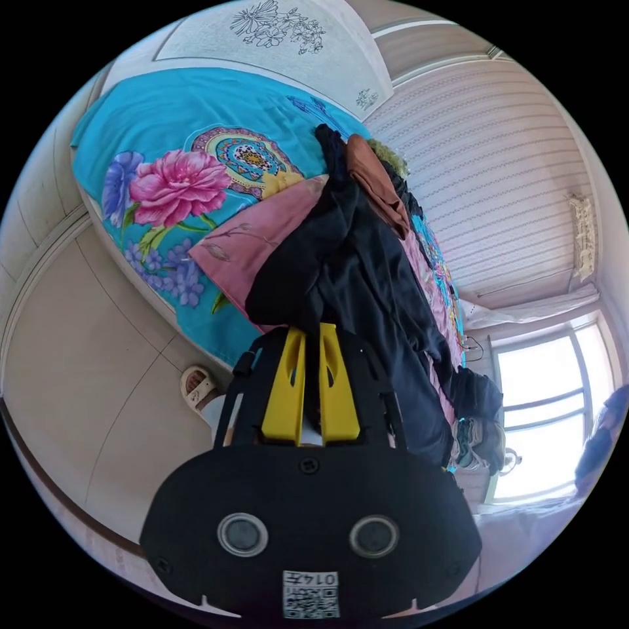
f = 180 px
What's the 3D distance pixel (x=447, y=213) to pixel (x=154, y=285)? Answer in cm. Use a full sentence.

Pixel (x=447, y=213) and pixel (x=154, y=285) sit about 249.6 centimeters from each other.

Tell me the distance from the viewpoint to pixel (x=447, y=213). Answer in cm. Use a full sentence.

Seen from the camera, pixel (x=447, y=213) lies at a depth of 157.5 centimeters.

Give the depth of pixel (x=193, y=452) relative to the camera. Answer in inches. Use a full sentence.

From where the picture was taken, pixel (x=193, y=452) is about 20.3 inches away.

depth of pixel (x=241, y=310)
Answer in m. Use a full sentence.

The depth of pixel (x=241, y=310) is 0.200 meters.

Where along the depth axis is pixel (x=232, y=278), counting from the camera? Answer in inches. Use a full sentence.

The distance from the camera to pixel (x=232, y=278) is 7.5 inches.

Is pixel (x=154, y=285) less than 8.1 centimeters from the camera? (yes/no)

no

